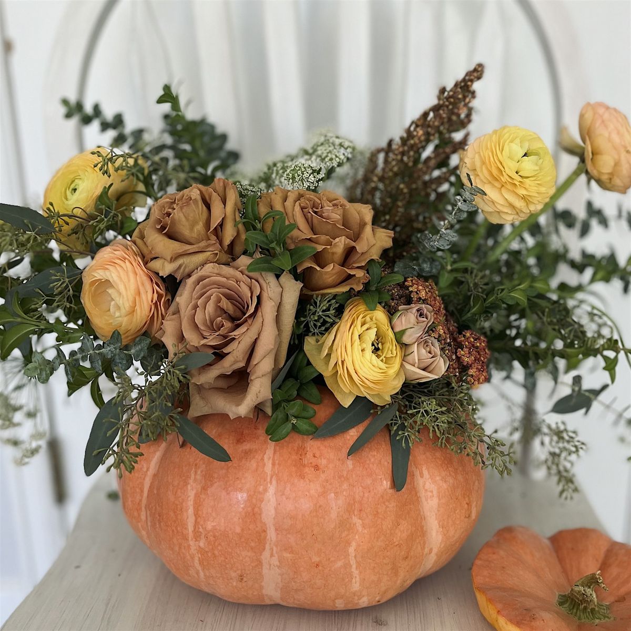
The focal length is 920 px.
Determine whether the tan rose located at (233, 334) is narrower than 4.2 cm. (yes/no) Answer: No.
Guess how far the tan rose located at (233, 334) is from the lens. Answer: 51.9 cm.
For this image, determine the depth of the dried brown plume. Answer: 67.6 cm.
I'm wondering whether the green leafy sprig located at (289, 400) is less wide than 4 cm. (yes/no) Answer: Yes.
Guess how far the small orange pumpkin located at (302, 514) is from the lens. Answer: 54.2 cm.
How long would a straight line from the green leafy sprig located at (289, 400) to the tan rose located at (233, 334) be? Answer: 6.4 cm.
